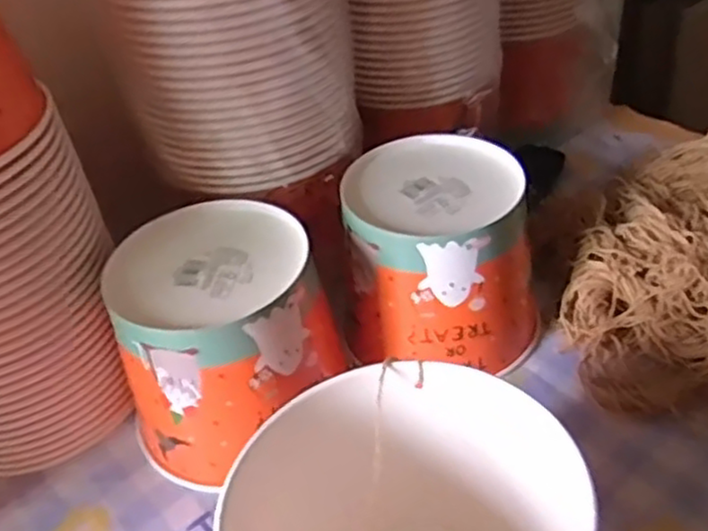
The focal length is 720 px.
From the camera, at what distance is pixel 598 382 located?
523 millimetres

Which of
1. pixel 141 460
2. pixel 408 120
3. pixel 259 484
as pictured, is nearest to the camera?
pixel 259 484

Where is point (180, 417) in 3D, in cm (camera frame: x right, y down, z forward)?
(-10.9, 9.6, 46.0)

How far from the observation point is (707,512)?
44.2cm

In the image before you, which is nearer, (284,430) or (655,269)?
(284,430)

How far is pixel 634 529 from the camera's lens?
438 millimetres

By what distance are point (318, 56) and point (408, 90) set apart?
124 millimetres

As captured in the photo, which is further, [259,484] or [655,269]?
[655,269]

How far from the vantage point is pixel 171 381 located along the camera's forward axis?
44.5cm

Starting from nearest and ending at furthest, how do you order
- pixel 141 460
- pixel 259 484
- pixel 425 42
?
pixel 259 484
pixel 141 460
pixel 425 42

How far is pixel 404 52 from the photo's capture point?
1.898ft

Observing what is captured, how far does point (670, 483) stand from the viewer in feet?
1.508

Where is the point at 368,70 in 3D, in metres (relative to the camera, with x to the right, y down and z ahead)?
(0.012, -0.160, 0.589)

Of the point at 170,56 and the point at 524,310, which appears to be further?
the point at 524,310

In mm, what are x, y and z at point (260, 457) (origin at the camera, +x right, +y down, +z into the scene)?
(-45, 93, 351)

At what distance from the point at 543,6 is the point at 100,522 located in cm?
59.0

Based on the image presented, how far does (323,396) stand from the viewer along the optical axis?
369 mm

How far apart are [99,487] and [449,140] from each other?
0.355 metres

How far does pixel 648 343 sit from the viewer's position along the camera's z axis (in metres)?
0.531

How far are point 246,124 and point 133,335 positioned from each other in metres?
0.159

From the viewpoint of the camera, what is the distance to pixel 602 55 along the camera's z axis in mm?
779

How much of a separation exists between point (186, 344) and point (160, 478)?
132 millimetres

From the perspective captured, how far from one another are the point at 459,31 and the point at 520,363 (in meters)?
0.270
